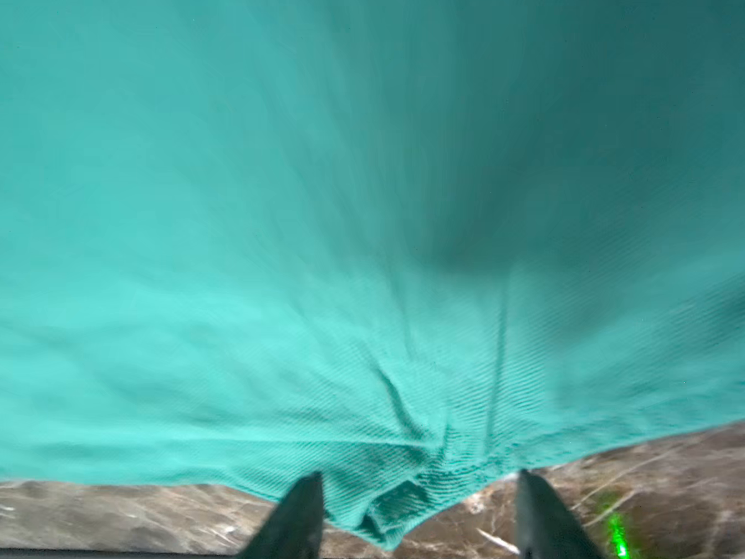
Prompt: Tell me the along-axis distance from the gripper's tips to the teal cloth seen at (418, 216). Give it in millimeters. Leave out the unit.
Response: 42

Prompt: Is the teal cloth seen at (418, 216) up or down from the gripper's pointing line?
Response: up

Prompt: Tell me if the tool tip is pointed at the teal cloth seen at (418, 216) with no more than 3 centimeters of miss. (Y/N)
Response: N

